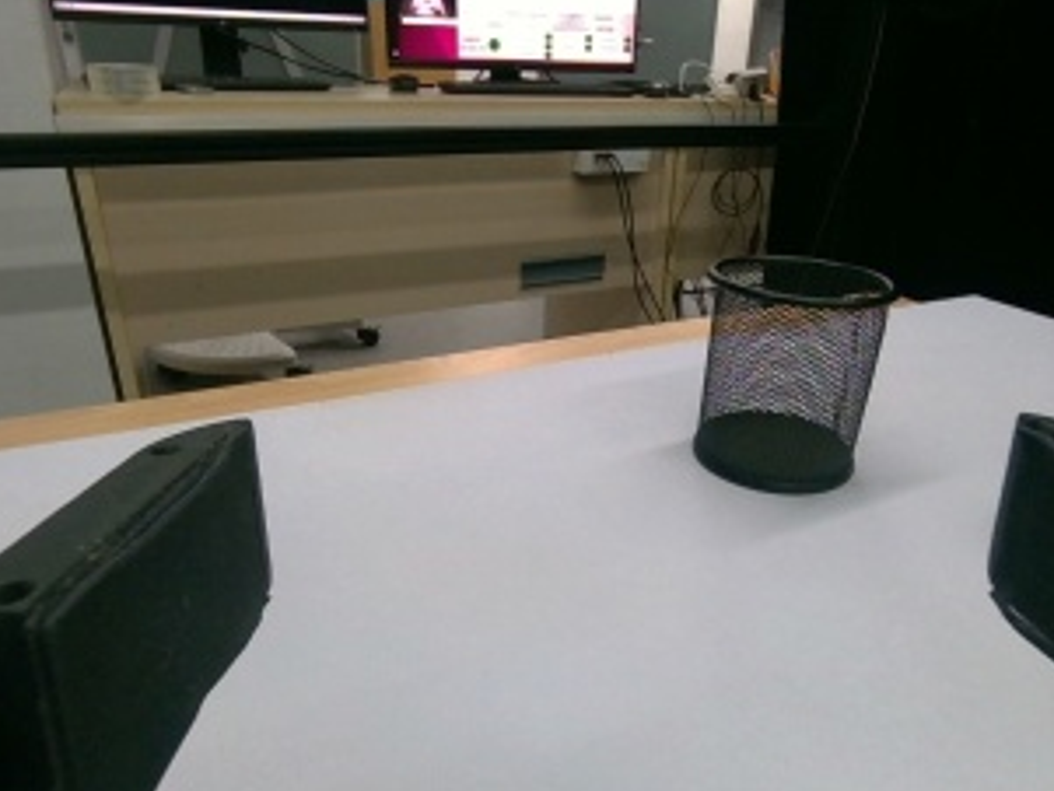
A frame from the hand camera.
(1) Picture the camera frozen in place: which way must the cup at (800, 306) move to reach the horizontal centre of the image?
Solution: Left
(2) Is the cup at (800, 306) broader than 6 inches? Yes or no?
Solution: No
